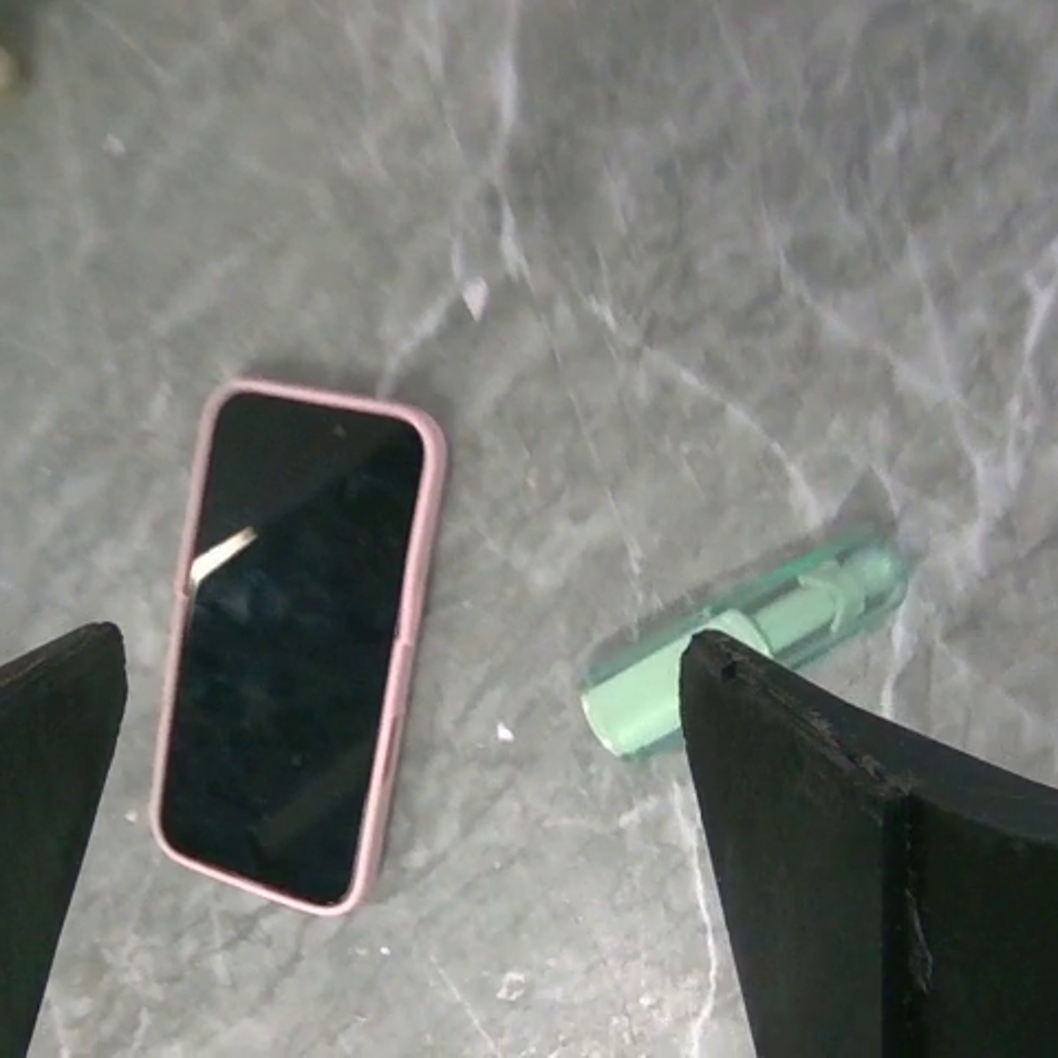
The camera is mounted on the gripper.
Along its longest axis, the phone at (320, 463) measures 151mm.
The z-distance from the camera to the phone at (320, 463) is 274mm.
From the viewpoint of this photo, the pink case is 274mm away.
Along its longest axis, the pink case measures 152mm.
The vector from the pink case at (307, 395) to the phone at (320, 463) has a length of 20mm.
